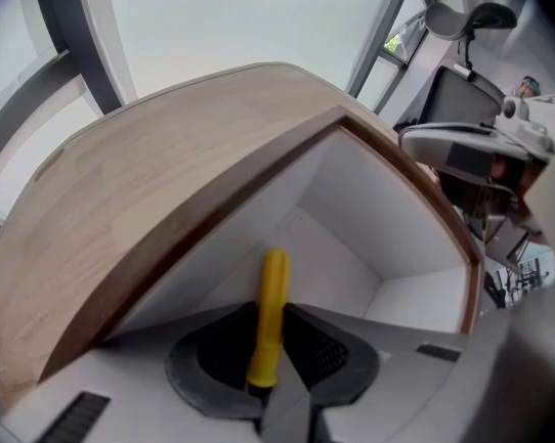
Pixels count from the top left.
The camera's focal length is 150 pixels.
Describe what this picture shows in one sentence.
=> A gripper with dark fingers is around a yellow stick-like object, over an open white-lined box with a brown rim, with a light wooden table, large windows and an office chair behind.
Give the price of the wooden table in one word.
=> Unknown
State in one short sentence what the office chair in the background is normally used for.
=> It is normally used for sitting on, usually at a desk.
If you measured straight from the surface at (327, 159) to the surface at (323, 171) with a ruler, what would you get, in mm?
=> About 11 mm.
Need the closer of the surface at (323, 171) and the surface at (262, 96) to the camera.
=> The surface at (323, 171).
The point at pixel (271, 305) closer than the surface at (339, 216)? Write 1 for yes and 0 for no.
=> 1
what is distance between the surface at (339, 216) and the point at pixel (271, 305)
[mm]
=> About 86 mm.
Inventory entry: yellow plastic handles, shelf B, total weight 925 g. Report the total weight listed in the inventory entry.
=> 925 g
